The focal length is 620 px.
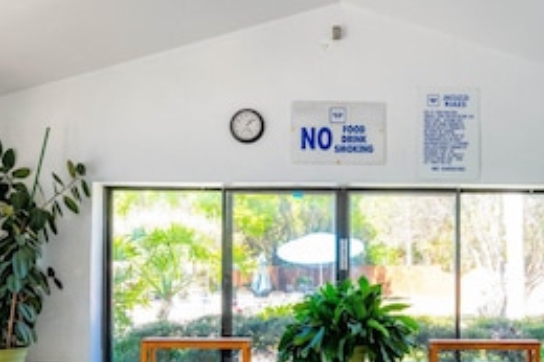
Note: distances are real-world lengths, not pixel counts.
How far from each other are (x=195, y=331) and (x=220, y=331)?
0.80ft

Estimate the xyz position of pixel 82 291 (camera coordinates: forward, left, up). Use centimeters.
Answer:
(563, 166, -102)

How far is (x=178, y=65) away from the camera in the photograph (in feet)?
19.4

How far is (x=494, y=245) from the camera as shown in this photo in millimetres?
5618

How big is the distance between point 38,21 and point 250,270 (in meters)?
2.59

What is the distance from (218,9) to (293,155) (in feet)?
4.41

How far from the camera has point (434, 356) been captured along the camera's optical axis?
4.99 metres

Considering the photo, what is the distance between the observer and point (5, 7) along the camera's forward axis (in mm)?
4666

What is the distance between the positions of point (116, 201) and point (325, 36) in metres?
2.47

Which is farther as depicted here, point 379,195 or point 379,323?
point 379,195

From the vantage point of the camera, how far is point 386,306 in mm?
5099

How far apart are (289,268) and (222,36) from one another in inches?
86.0

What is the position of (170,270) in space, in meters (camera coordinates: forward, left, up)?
(5.86, 0.93, -0.87)

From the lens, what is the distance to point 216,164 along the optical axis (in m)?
5.72

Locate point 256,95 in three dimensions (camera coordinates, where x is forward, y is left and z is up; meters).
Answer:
(5.79, 0.11, 0.74)

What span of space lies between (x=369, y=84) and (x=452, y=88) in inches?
30.0

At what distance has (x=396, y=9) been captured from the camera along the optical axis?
18.4 ft

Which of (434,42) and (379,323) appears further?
(434,42)

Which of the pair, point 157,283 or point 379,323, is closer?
point 379,323

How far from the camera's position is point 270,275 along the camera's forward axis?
5.75 m

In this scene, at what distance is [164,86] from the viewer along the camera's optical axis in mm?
5895
